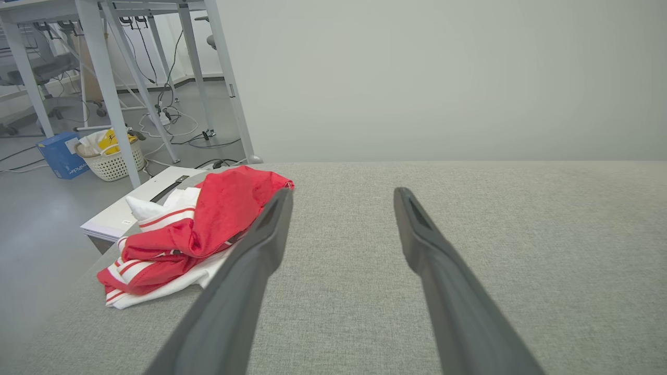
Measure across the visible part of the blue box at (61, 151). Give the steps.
Physical span ~ 21.7 cm
Edge pixels: (55, 135), (72, 178)
Apparent span = sqrt((72 - 55)**2 + (178 - 135)**2) = 46 px
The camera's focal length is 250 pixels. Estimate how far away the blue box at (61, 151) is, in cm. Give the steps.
Depth = focal length * physical span / apparent span = 250 * 21.7 / 46 = 117.9 cm
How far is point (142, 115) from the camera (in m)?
2.024
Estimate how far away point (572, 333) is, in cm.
20.0
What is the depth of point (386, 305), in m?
0.233
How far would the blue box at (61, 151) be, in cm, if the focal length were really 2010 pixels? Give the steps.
Depth = focal length * physical span / apparent span = 2010 * 21.7 / 46 = 948.2 cm
